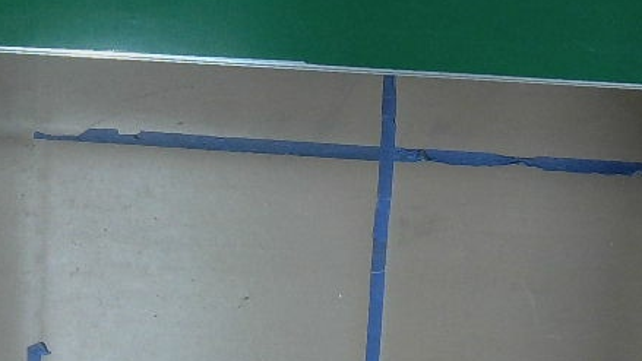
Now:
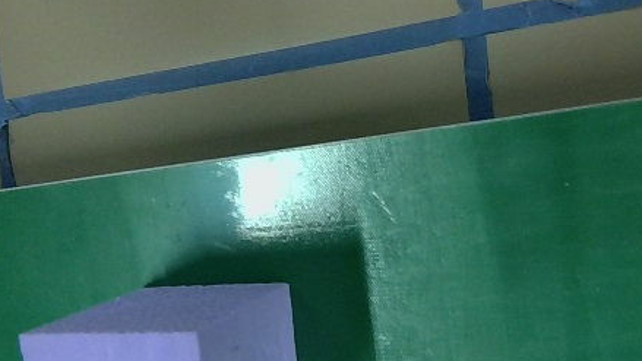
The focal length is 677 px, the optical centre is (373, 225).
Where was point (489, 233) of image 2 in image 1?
out of view
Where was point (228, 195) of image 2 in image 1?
out of view
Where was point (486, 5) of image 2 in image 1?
out of view
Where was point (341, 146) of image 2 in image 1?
out of view
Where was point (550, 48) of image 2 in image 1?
out of view
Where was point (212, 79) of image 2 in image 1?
out of view
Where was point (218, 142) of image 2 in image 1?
out of view
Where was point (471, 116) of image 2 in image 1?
out of view
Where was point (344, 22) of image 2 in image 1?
out of view
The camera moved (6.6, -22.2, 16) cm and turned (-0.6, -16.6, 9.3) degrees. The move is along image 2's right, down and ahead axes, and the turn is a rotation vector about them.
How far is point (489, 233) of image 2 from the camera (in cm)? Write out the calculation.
Same point in image 1: out of view, so can't triangulate
Estimated depth ≈ 21.4 cm
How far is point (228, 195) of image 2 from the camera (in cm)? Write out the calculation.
Same point in image 1: out of view, so can't triangulate
Estimated depth ≈ 23.8 cm
